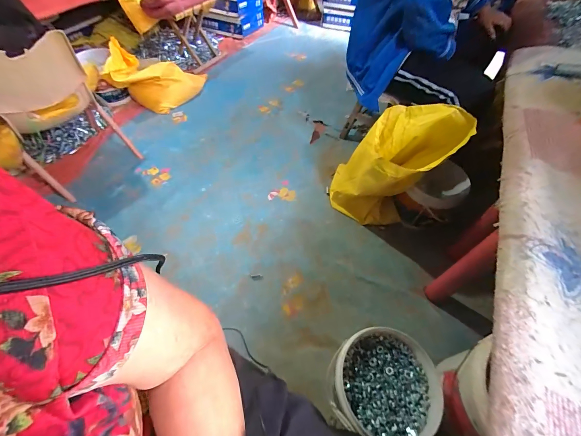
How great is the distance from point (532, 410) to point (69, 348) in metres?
0.392

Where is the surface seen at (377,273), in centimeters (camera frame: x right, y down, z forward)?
(28.5, 18.3, 87.3)

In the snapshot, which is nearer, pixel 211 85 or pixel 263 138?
pixel 263 138

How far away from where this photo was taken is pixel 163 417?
221 mm

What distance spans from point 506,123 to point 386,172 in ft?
0.877

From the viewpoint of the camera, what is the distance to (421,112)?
2.492ft

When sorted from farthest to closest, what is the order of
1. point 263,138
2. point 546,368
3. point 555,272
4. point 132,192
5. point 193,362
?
point 263,138 > point 132,192 > point 555,272 > point 546,368 > point 193,362

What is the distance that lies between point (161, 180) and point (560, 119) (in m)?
1.210

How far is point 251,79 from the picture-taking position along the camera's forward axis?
1550 mm

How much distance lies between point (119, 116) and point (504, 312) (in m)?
1.582

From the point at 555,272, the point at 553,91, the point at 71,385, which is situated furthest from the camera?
the point at 553,91

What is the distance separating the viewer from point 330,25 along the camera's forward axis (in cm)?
187.8

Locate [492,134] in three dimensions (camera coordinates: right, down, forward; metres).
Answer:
(0.553, -0.228, 0.730)

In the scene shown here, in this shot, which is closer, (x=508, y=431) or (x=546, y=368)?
(x=508, y=431)

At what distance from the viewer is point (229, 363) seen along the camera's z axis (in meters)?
0.254

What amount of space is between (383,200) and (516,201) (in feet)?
1.674

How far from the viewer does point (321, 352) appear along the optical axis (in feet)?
2.459

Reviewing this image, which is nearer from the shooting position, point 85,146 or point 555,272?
point 555,272

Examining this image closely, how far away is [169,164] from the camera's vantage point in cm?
114.2

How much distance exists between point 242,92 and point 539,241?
145.7 centimetres

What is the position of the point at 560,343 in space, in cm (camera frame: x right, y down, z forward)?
(30.6, 14.2, 30.1)

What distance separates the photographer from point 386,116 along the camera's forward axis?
80.6 cm

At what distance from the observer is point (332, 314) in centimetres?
80.3
